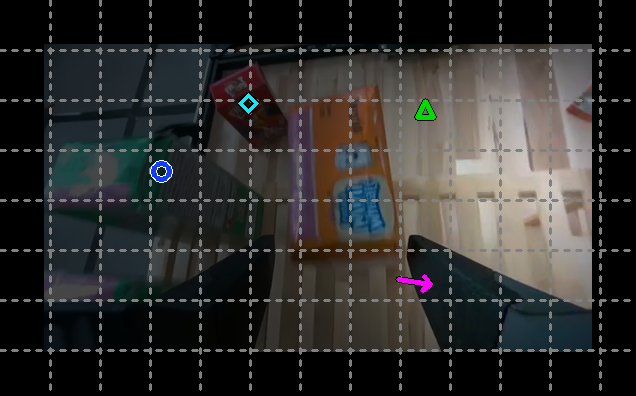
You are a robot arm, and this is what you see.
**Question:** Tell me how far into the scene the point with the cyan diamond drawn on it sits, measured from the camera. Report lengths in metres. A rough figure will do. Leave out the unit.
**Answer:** 0.37

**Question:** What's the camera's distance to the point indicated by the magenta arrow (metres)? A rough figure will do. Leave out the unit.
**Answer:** 0.09

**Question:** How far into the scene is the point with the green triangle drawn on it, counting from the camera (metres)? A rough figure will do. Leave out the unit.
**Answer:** 0.41

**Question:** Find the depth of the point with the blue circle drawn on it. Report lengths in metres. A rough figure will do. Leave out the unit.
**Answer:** 0.13

